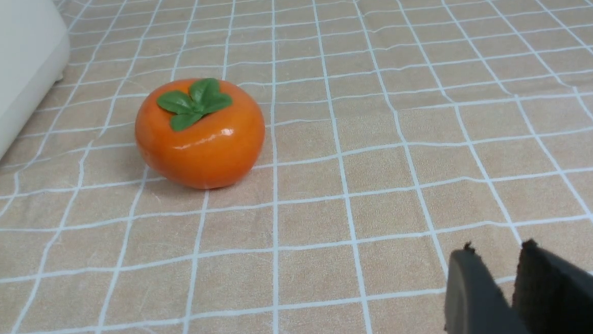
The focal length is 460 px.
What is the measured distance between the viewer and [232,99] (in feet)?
1.014

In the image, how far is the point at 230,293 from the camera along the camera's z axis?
0.263 m

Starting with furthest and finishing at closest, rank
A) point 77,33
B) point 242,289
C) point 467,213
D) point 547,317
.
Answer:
point 77,33
point 467,213
point 242,289
point 547,317

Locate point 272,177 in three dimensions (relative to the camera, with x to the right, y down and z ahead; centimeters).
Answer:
(-1.7, 0.7, 33.1)

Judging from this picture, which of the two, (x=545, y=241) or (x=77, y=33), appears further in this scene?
(x=77, y=33)

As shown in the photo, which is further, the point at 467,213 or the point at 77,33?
the point at 77,33

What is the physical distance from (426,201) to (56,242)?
0.241 metres

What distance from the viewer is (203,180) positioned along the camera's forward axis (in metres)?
0.308

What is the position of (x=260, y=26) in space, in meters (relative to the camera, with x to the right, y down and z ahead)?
(-0.039, -0.155, 0.515)

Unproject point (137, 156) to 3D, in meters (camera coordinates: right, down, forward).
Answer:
(-0.123, -0.008, 0.367)

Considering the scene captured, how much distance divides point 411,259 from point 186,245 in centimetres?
13.8

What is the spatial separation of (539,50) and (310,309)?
0.326 meters

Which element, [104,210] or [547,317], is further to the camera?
[104,210]

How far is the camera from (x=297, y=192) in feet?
1.041

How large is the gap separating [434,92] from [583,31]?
6.94 inches

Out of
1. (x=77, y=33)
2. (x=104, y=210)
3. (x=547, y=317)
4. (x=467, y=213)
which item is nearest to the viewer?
(x=547, y=317)

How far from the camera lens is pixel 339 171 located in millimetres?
327

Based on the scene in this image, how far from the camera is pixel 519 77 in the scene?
1.272 feet

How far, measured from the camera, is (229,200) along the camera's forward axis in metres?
0.319

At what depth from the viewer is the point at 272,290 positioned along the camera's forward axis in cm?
26.1

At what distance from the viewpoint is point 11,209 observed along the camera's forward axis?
33.8cm

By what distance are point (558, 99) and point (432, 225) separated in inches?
6.67

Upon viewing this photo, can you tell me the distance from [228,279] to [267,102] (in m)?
0.180
